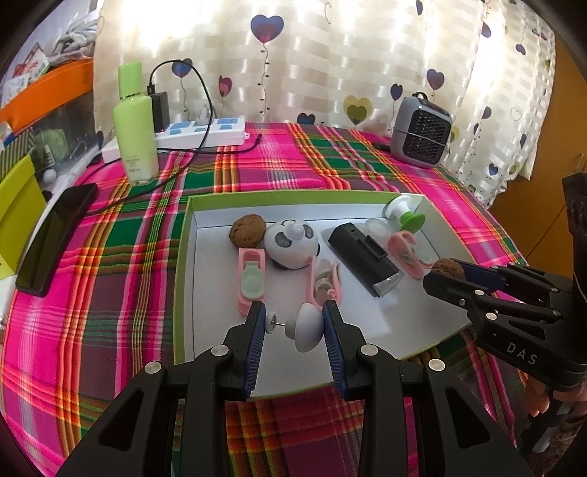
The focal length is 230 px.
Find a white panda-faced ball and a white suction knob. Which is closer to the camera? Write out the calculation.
White panda-faced ball: at (292, 246), depth ≈ 16.5 cm
White suction knob: at (304, 328), depth ≈ 10.4 cm
Depths: 10.4 < 16.5
Closer to the camera: white suction knob
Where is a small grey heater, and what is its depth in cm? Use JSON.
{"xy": [422, 126], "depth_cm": 30.8}
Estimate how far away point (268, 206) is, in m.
0.19
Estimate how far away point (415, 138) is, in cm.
32.5
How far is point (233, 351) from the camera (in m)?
0.07
